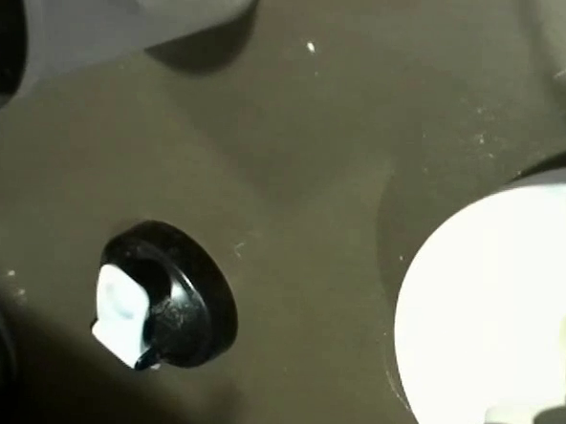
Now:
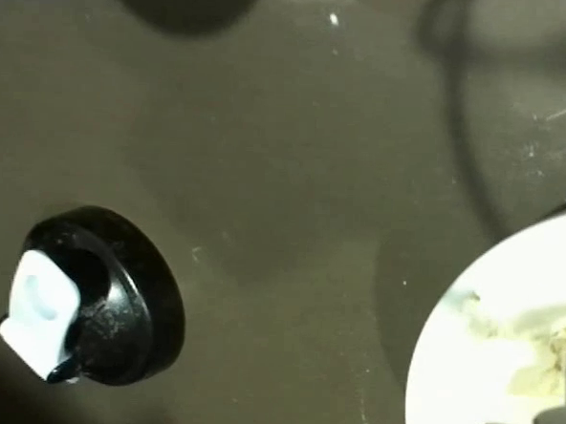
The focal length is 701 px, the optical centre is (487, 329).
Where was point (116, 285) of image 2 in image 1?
[176, 284]
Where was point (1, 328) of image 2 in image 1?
[93, 330]
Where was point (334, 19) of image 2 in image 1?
[311, 47]
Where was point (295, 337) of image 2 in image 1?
[324, 312]
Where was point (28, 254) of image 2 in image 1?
[104, 267]
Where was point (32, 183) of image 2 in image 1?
[100, 207]
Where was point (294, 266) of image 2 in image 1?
[314, 253]
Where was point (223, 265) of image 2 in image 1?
[258, 258]
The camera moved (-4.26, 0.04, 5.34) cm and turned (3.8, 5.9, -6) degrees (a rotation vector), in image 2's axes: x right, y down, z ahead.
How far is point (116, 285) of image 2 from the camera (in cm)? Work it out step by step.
Same point in image 1: (176, 284)
Lens distortion: small
Without the rotation = (176, 284) rotated by (-3.8, -5.9, 6) degrees = (91, 292)
Disparity in x = 91 - 116 = -25 px
Pixels from centre = 91 - 487 = -396 px
Depth = (focal length * move right - pixels from centre * move ahead) / disparity = (701 * (-4.26) - (-396) * 5.34) / (-25) = (-2986.26 - (-2114.64)) / (-25) = -871.62 / (-25) = 34.9 cm
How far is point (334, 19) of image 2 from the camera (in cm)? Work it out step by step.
Same point in image 1: (311, 47)
Lens distortion: small
Without the rotation = (311, 47) rotated by (-3.8, -5.9, 6) degrees = (266, 72)
Disparity in x = 266 - 334 = -68 px
Pixels from centre = 266 - 487 = -221 px
Depth = (focal length * move right - pixels from centre * move ahead) / disparity = (701 * (-4.26) - (-221) * 5.34) / (-68) = (-2986.26 - (-1180.14)) / (-68) = -1806.12 / (-68) = 26.6 cm
